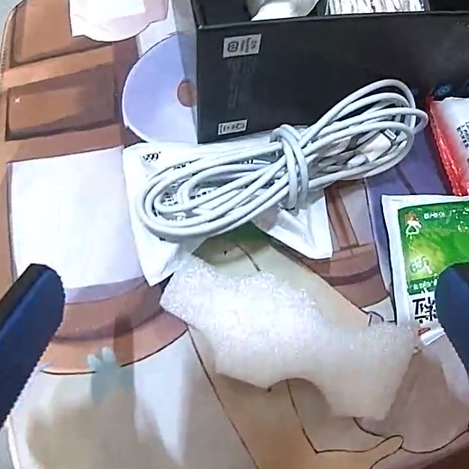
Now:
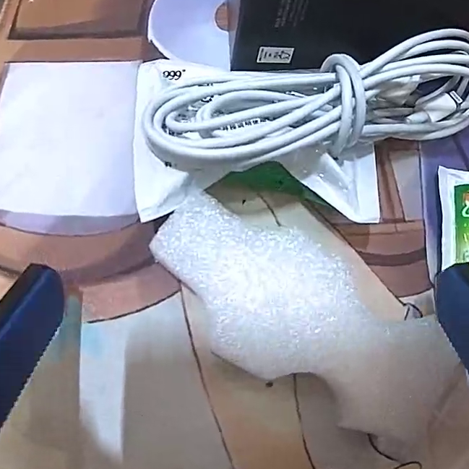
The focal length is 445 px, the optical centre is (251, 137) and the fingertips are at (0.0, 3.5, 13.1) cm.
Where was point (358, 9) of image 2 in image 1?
[295, 77]
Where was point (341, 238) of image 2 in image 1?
[307, 269]
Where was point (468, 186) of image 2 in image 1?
[409, 208]
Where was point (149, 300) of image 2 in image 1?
[165, 341]
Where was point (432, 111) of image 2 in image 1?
[369, 152]
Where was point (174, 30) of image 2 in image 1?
[145, 113]
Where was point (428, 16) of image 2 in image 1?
[357, 72]
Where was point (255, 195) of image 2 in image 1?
[234, 245]
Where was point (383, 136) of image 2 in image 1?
[329, 183]
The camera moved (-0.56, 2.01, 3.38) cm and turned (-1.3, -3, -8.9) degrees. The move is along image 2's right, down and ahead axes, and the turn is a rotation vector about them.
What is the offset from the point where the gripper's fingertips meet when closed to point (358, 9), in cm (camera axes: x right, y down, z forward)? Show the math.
In image 1: (295, 77)
Lens distortion: too large to triangulate
Depth by eye ~ 13.8 cm
Right of the camera ~ 3.5 cm
Down from the camera ~ -4.2 cm
From the fingertips = (right, down, depth) - fingertips = (3.5, -4.2, 13.8) - (0.0, 3.5, 13.1) = (3.5, -7.7, 0.7) cm
Between the fingers? no
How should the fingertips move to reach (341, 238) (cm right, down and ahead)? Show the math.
In image 1: (307, 269)
Lens distortion: small
Corrected for the turn = (307, 269) rotated by (1.3, 3, 8.9) degrees = (310, 268)
Disparity in x = 310 - 341 = -31 px
Pixels from centre = 310 - 251 = 59 px
Depth = (focal length * move right - pixels from centre * move ahead) / disparity = (445 * (-0.56) - 59 * 3.38) / (-31) = (-249.2 - 199.42) / (-31) = -448.62 / (-31) = 14.5 cm
Right of the camera = (x - centre x) * depth / focal length = (341 - 251) * 14.5 / 445 = 2.9 cm
Down from the camera = (y - centre y) * depth / focal length = (238 - 137) * 14.5 / 445 = 3.3 cm
From the fingertips = (right, down, depth) - fingertips = (2.9, 3.3, 14.5) - (0.0, 3.5, 13.1) = (2.9, -0.2, 1.4) cm
Between the fingers? maybe
